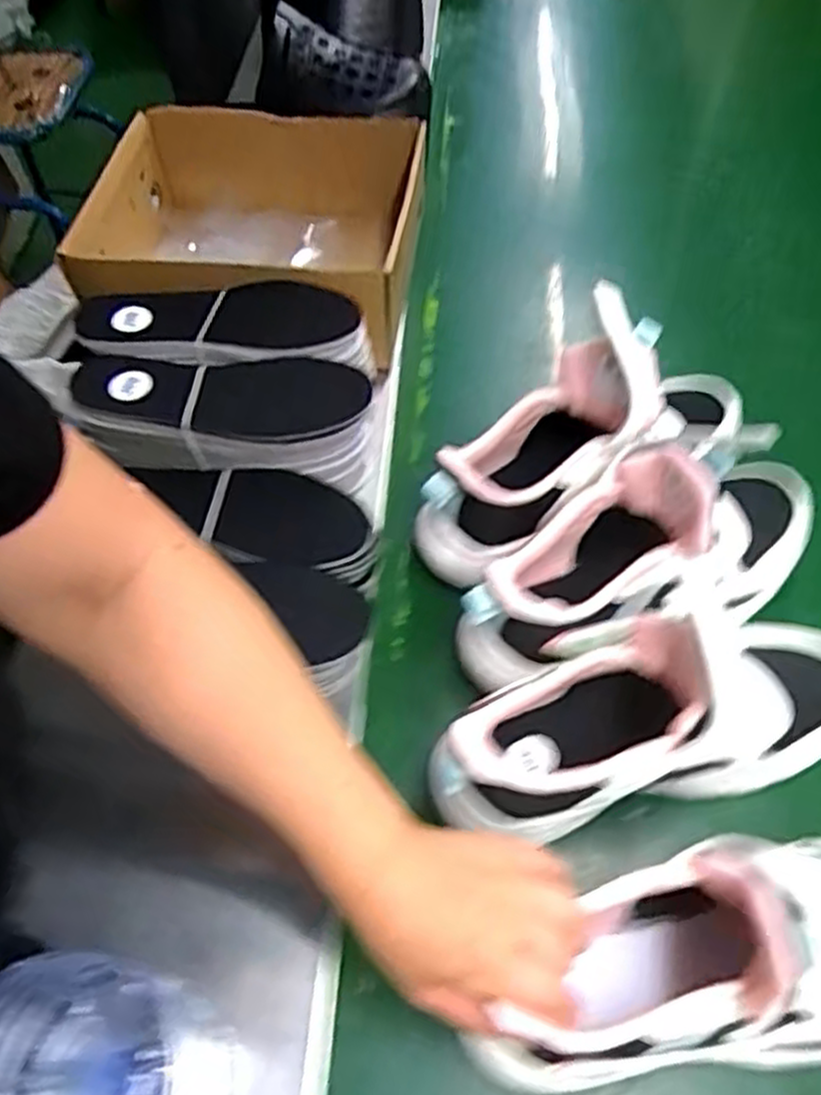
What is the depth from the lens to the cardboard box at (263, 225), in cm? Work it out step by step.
Edges: (76, 213), (407, 285)
Physical size parallel to the image plane ≈ 28.7 cm
Size in pixels = √((407 − 76)² + (285 − 213)²) = 339 px
Focal length ≈ 790 px
Distance = focal length × physical size ÷ size in pixels = 790 × 28.7 ÷ 339 = 66.9 cm
